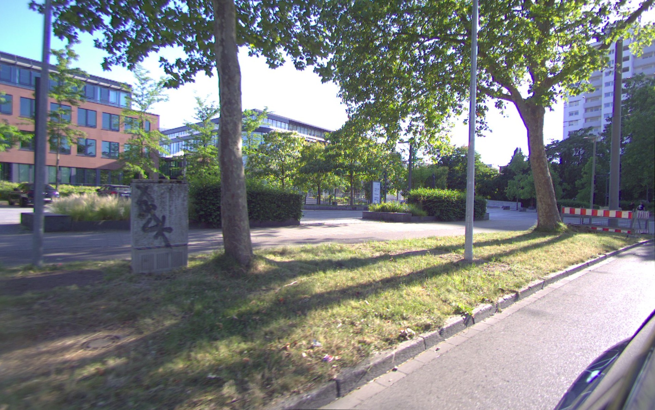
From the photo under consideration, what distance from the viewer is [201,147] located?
3195cm

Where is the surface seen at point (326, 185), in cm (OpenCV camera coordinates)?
(36, -149, 3363)

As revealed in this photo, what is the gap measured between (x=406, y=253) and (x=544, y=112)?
930 cm

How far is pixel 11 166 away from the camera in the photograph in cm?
3937

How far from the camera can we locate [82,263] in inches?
212

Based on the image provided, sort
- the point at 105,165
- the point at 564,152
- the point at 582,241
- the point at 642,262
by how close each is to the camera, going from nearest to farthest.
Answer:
the point at 642,262 → the point at 582,241 → the point at 105,165 → the point at 564,152

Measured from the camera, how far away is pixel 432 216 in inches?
727

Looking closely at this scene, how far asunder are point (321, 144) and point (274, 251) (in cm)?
2704

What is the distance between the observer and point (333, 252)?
23.5ft

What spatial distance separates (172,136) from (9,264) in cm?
7321

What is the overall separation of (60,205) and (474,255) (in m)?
12.1

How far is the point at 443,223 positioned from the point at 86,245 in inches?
537

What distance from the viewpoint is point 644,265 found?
7.81m

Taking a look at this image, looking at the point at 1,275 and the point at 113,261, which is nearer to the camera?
the point at 1,275

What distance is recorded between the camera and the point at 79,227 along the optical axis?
31.8 feet

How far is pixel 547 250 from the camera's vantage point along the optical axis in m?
8.62

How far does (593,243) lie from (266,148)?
93.6 feet

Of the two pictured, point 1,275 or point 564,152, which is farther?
point 564,152

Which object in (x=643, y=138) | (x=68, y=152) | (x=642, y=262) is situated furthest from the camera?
(x=68, y=152)

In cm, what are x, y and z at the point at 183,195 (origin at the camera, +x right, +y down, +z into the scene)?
(-217, -8, 526)

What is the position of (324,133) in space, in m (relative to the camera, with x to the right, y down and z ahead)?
(0.13, -5.61, 29.18)

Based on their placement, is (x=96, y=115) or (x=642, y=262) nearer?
(x=642, y=262)

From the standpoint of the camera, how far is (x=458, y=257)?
732cm
